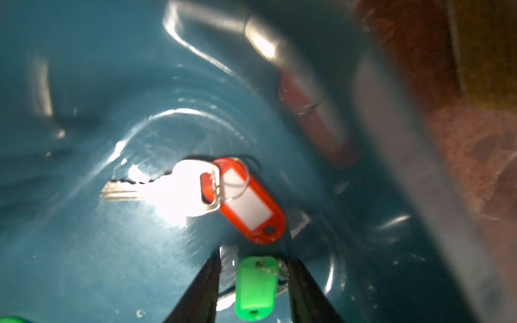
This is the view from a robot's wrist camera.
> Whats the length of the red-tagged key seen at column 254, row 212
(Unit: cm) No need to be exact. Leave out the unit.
4
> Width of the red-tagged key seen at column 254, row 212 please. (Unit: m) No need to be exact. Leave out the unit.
0.02
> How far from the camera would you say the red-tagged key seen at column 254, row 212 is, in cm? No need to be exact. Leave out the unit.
9
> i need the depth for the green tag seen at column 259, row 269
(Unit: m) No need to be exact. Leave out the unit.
0.09
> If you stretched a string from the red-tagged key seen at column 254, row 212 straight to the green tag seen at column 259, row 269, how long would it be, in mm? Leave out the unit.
30
